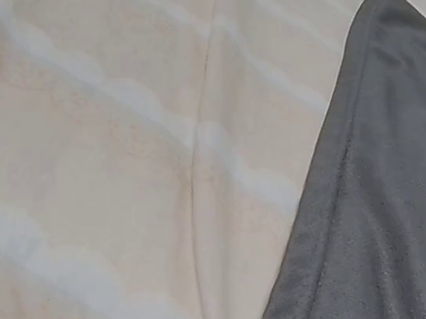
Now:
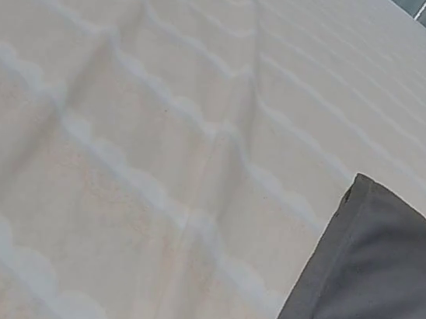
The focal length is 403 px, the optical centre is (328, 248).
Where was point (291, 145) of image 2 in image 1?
out of view
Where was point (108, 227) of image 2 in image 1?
[141, 33]
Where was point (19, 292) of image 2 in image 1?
[70, 81]
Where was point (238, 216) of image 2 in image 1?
[254, 29]
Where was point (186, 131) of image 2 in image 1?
out of view
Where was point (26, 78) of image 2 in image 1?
out of view
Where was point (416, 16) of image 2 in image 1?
out of view
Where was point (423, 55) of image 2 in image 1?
out of view
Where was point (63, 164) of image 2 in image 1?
out of view
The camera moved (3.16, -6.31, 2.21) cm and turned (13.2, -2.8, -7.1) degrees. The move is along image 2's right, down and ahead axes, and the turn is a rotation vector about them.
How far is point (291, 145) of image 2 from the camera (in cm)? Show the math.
In image 1: out of view, so can't triangulate
Estimated depth ≈ 30.1 cm
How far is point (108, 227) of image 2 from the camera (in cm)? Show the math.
In image 1: (141, 33)
Lens distortion: too large to triangulate
Estimated depth ≈ 17.5 cm
